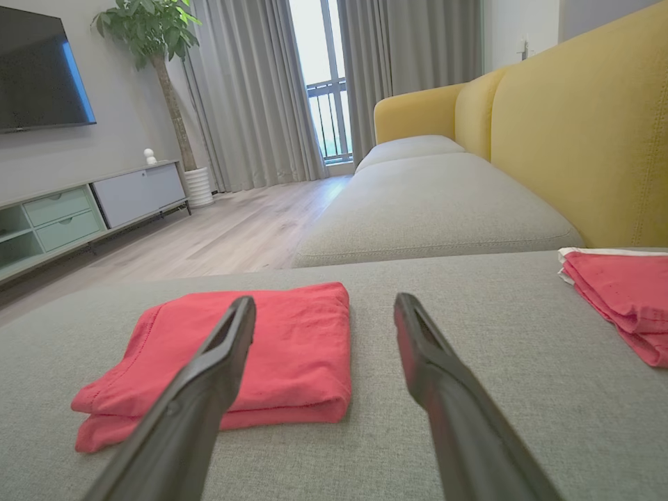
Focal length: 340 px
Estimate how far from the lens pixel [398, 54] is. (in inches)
132.5 in

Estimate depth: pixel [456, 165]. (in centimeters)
118.3 cm

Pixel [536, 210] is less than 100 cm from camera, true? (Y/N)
Y

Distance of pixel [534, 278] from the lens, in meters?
0.374 m

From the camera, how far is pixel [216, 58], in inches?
146.3 in

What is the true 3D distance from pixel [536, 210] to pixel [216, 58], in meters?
3.977 m

